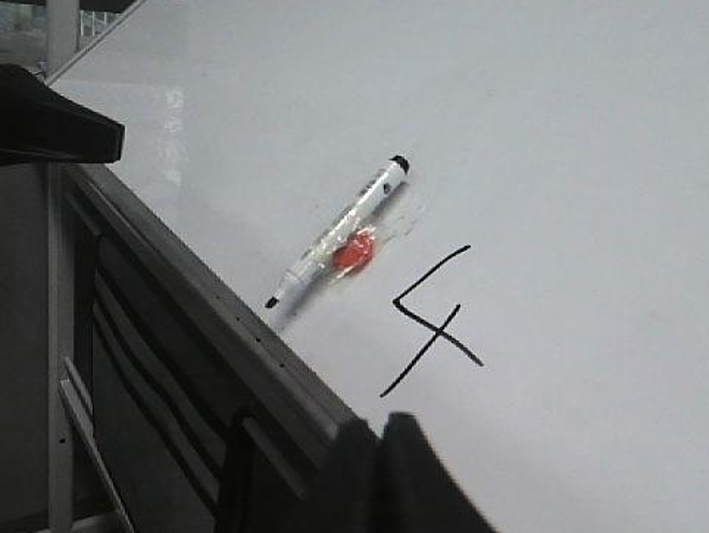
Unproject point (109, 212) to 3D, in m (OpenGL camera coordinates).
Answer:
(-0.222, 0.049, -0.667)

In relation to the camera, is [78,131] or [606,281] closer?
[606,281]

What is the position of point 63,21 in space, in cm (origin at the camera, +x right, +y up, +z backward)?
(-36.3, 30.6, -92.7)

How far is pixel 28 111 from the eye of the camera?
39.5 cm

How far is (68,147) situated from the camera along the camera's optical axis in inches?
15.90

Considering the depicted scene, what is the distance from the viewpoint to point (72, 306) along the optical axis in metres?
1.082

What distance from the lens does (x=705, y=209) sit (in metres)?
0.346

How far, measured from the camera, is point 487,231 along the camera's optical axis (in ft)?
1.353

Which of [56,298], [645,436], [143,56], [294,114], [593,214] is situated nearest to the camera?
[645,436]

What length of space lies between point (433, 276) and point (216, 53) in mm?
430

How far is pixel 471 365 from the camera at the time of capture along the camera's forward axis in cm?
36.3

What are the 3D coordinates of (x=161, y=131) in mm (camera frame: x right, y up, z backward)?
(-184, 128, -699)

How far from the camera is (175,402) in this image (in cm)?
65.0

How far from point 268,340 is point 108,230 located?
1.373 feet

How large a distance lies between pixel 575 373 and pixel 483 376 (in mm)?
46

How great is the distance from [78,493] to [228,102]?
2.757 ft

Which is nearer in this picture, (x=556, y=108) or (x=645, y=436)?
(x=645, y=436)

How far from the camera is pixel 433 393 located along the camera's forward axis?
1.196 ft

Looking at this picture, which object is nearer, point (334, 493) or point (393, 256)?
point (334, 493)

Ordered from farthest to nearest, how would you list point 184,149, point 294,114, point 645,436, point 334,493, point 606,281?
point 184,149, point 294,114, point 606,281, point 645,436, point 334,493

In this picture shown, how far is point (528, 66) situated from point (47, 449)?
101.9 centimetres

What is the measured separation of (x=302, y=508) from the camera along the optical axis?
3.30 inches

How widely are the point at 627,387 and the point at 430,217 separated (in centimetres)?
17.2
